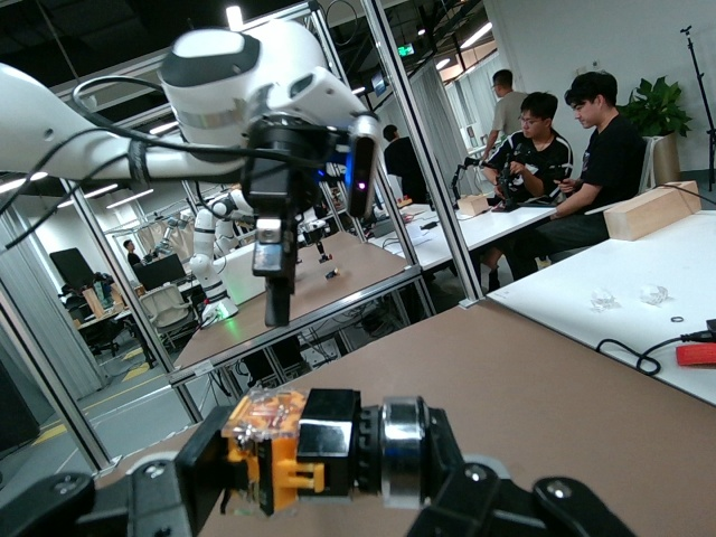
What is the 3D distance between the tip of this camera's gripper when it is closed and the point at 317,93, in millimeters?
275

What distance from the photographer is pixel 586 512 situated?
9.5 cm

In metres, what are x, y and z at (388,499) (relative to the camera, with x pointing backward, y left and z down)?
(-0.133, -0.009, 0.071)

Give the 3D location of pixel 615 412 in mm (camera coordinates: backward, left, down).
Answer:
(-666, -396, 221)

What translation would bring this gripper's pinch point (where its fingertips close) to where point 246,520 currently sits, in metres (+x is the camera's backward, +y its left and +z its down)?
(-0.599, 0.192, 0.386)

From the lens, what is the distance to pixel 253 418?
138mm

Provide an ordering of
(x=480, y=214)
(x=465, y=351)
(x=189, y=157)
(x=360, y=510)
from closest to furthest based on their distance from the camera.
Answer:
(x=189, y=157), (x=360, y=510), (x=465, y=351), (x=480, y=214)

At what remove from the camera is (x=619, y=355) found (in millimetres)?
796

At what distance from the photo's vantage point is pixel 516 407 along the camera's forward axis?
77.0 cm

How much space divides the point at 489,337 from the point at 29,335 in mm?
1238

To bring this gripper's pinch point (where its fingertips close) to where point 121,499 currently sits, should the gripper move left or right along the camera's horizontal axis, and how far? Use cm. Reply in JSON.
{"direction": "left", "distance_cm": 4.9}

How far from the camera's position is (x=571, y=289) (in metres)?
1.131

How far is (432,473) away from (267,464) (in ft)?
0.163

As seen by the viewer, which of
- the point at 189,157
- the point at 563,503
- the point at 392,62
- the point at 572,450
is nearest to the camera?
the point at 563,503

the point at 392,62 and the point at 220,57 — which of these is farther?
the point at 392,62

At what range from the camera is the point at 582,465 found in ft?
1.957

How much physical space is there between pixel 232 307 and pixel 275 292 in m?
2.298

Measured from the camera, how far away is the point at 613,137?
7.082 ft

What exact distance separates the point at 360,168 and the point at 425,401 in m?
0.677

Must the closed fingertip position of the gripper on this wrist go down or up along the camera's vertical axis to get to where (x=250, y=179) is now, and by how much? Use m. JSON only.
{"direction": "up", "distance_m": 0.133}

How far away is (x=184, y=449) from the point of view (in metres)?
0.126

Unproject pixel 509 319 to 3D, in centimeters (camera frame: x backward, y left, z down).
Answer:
(-111.2, -38.3, 12.7)

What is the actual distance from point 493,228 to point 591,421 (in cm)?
165.8

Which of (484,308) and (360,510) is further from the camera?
(484,308)

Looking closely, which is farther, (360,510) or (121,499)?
(360,510)

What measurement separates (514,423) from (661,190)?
100.1cm

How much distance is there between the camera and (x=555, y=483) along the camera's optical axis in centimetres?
10.4
